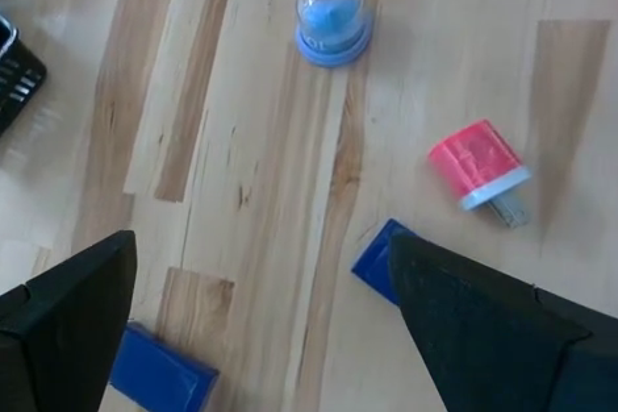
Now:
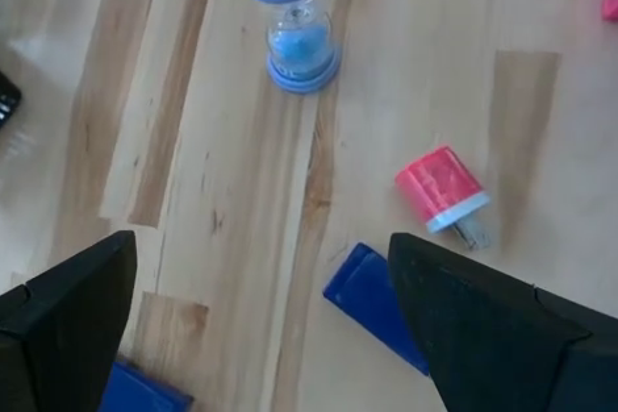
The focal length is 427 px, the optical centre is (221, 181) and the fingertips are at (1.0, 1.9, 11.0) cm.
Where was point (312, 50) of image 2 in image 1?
[343, 21]
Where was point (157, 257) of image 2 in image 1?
[182, 232]
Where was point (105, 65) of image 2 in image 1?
[130, 40]
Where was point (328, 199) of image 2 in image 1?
[357, 175]
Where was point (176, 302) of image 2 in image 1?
[202, 277]
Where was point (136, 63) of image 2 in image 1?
[160, 39]
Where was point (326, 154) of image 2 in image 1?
[356, 129]
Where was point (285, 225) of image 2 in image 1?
[313, 202]
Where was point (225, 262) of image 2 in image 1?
[251, 238]
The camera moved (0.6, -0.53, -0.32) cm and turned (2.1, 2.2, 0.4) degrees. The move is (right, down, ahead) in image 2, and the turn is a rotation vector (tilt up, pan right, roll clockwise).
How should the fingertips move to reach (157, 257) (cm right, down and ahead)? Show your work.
In image 1: (182, 232)
Lens distortion: small
Without the rotation = (182, 232) rotated by (-2.1, -2.2, -0.4) degrees = (166, 249)
Disparity in x = 166 - 157 = 9 px, too small to triangulate
Depth by eye ≈ 26.9 cm
Right of the camera = (x - centre x) × depth / focal length = (157 - 221) × 26.9 / 427 = -4.0 cm
Down from the camera = (y - centre y) × depth / focal length = (257 - 181) × 26.9 / 427 = 4.8 cm
From the fingertips = (right, down, depth) - fingertips = (-4.0, 4.8, 26.9) - (1.0, 1.9, 11.0) = (-5.0, 2.9, 15.9) cm
Between the fingers? no
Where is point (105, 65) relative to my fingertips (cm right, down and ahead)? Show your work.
In image 1: (130, 40)
Lens distortion: small
Without the rotation = (130, 40) rotated by (-2.1, -2.2, -0.4) degrees = (113, 57)
Disparity in x = 113 - 105 = 8 px, too small to triangulate
Depth by eye ≈ 31.4 cm
Right of the camera = (x - centre x) × depth / focal length = (105 - 221) × 31.4 / 427 = -8.5 cm
Down from the camera = (y - centre y) × depth / focal length = (65 - 181) × 31.4 / 427 = -8.5 cm
From the fingertips = (right, down, depth) - fingertips = (-8.5, -8.5, 31.4) - (1.0, 1.9, 11.0) = (-9.5, -10.4, 20.4) cm
Between the fingers? no
